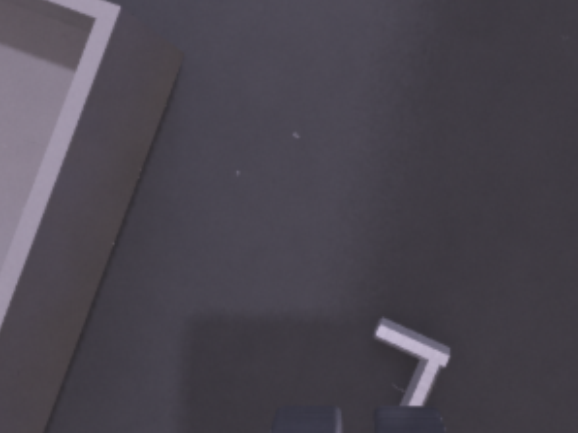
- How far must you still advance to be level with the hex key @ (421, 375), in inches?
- 1.2 inches
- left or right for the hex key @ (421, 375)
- Right
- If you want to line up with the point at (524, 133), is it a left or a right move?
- Right
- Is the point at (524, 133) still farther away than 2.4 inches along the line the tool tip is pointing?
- Nope
